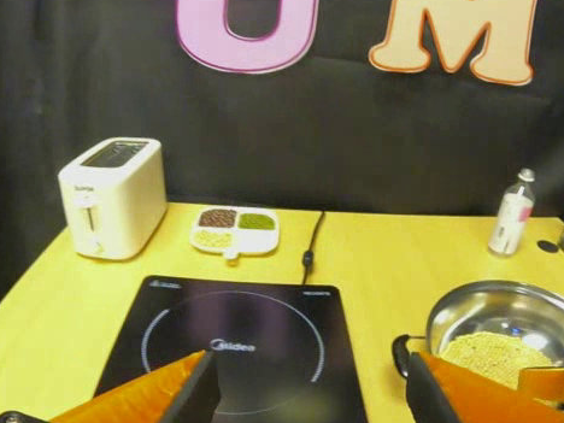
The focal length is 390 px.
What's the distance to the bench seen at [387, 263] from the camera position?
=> 25.4 inches
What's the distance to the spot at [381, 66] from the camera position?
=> 24.9 inches
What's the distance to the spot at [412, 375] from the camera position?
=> 5.4 inches
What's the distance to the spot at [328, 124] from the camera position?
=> 27.8 inches
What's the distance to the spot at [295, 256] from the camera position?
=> 25.6 inches
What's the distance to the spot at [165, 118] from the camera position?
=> 28.2 inches
